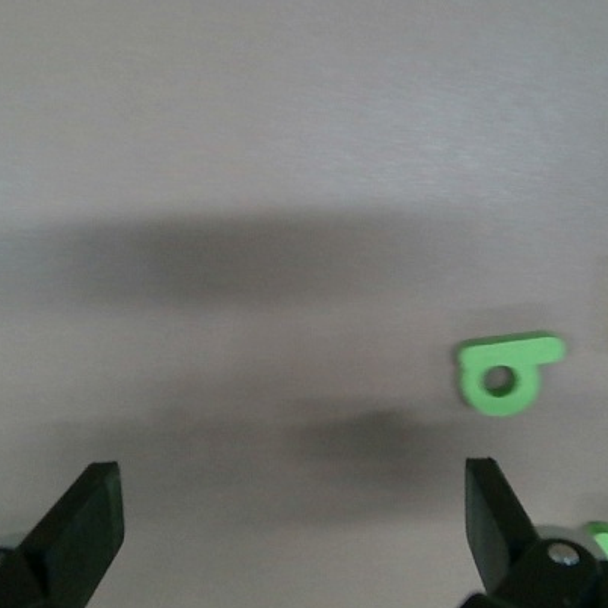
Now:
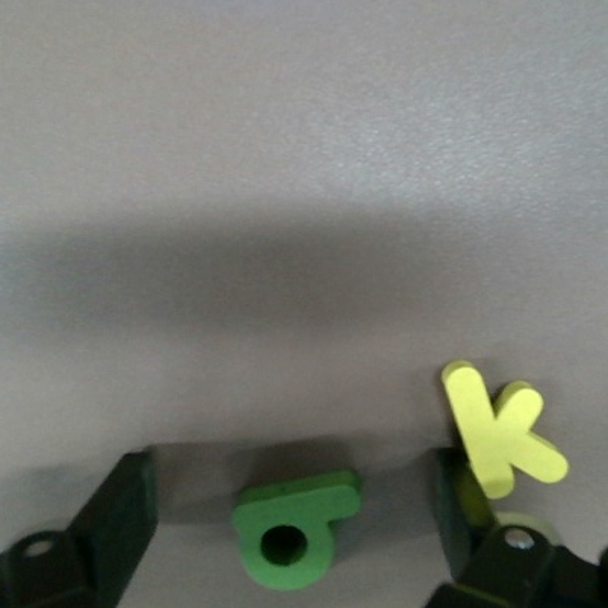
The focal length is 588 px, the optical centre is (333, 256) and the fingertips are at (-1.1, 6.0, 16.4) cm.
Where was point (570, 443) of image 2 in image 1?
out of view
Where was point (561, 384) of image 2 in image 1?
out of view
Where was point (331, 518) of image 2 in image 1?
[538, 362]
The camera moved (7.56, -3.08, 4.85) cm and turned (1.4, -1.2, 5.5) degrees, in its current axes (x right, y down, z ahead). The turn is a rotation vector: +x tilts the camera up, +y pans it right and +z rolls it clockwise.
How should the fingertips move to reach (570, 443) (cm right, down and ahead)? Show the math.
In image 1: out of view, so can't triangulate
Estimated depth ≈ 14.6 cm
Right of the camera = (x − centre x) × depth / focal length = (570 − 333) × 14.6 / 588 = 5.9 cm
Down from the camera = (y − centre y) × depth / focal length = (443 − 256) × 14.6 / 588 = 4.6 cm
Offset = (right, down, depth) − fingertips = (5.9, 4.6, 14.6) − (-1.1, 6.0, 16.4) = (7.0, -1.4, -1.8) cm
Between the fingers? no
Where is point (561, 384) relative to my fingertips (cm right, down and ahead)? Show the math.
In image 1: out of view, so can't triangulate
Estimated depth ≈ 14.6 cm
Right of the camera = (x − centre x) × depth / focal length = (561 − 333) × 14.6 / 588 = 5.7 cm
Down from the camera = (y − centre y) × depth / focal length = (384 − 256) × 14.6 / 588 = 3.2 cm
Offset = (right, down, depth) − fingertips = (5.7, 3.2, 14.6) − (-1.1, 6.0, 16.4) = (6.8, -2.8, -1.8) cm
Between the fingers? no
